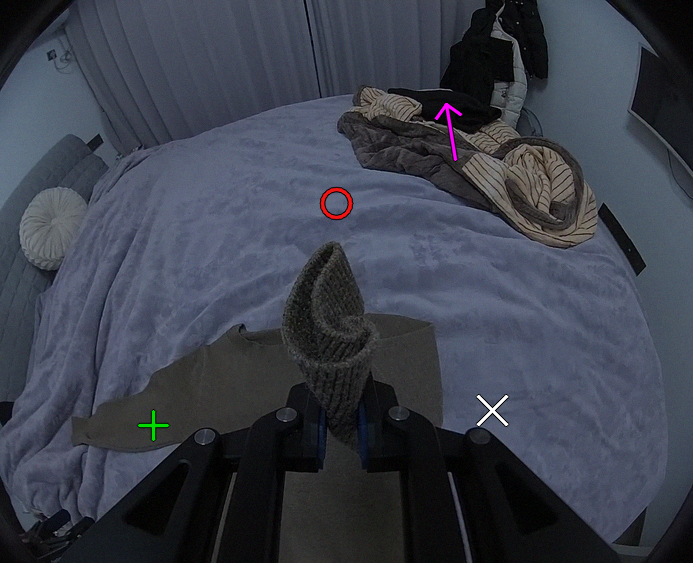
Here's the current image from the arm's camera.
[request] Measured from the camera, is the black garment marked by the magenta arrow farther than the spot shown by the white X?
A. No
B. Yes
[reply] B.
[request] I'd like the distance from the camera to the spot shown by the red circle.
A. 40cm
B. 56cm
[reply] B.
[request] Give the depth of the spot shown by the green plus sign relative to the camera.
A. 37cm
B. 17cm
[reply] A.
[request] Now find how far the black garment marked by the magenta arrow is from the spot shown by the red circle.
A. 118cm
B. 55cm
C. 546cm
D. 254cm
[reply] B.
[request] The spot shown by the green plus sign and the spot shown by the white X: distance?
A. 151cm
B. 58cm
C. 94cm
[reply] B.
